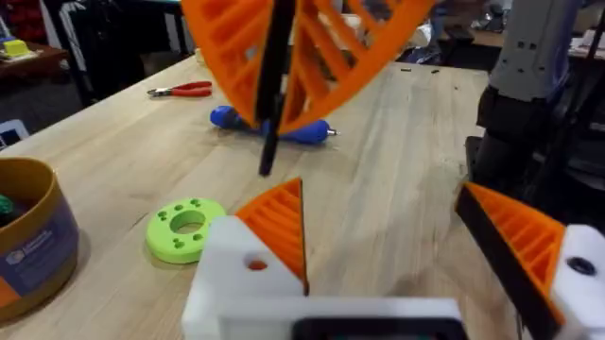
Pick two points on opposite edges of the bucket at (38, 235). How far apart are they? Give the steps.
Real size ≈ 13.7 cm
Opposite edges: (39, 161), (39, 305)
Size in pixels = 305 - 161 = 144 px
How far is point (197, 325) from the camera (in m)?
0.106
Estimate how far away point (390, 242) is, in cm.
38.8
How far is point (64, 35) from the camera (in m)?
2.357
